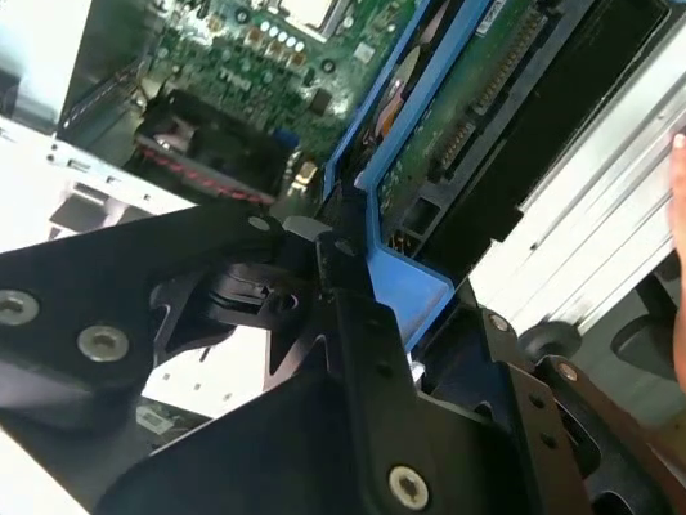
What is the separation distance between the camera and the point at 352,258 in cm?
12.0

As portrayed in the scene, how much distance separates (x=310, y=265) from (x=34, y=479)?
0.227 feet

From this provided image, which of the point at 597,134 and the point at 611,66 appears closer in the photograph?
the point at 611,66

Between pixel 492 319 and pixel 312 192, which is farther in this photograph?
pixel 312 192

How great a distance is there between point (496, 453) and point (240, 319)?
59mm

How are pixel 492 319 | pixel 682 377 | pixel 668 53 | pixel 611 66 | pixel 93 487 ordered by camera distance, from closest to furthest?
1. pixel 93 487
2. pixel 611 66
3. pixel 492 319
4. pixel 668 53
5. pixel 682 377

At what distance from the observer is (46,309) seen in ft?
0.236

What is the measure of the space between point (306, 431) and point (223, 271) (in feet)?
0.140

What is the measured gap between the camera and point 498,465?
8.4cm

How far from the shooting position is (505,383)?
10.1 centimetres

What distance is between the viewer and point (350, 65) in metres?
0.415

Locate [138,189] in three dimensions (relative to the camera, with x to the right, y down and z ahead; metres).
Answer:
(-0.120, -0.040, 0.304)

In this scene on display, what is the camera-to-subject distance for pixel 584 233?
0.527m

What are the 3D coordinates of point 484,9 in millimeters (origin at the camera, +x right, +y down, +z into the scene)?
(38, -66, 134)

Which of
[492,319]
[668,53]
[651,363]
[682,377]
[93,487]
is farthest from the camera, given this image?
[651,363]

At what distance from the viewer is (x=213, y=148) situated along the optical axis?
340 millimetres

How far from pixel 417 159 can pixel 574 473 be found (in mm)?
87

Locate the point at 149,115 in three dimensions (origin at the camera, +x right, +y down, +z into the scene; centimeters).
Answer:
(-12.4, -9.2, 33.3)

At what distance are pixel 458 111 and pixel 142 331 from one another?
0.292 ft

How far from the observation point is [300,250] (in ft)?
0.395

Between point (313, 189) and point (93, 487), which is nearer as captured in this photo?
point (93, 487)

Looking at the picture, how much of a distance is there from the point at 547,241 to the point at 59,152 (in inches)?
17.65

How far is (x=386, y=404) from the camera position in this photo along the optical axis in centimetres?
7.7
